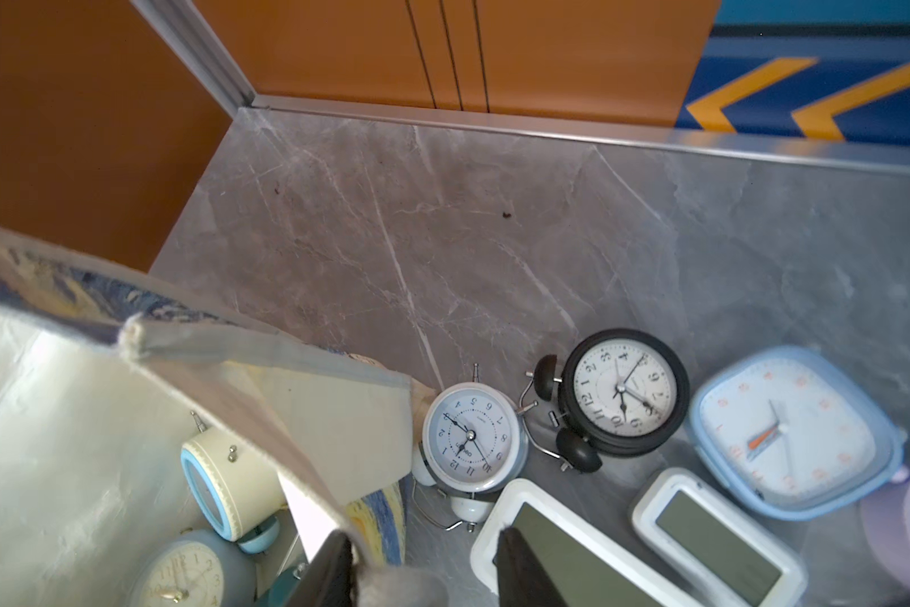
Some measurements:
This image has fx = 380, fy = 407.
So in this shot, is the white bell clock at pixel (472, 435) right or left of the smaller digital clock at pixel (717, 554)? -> left
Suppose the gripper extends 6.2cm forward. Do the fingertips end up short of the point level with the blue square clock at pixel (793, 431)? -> yep
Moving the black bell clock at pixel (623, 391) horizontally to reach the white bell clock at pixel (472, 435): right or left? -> left
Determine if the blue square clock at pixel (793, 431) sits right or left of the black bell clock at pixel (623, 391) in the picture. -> right
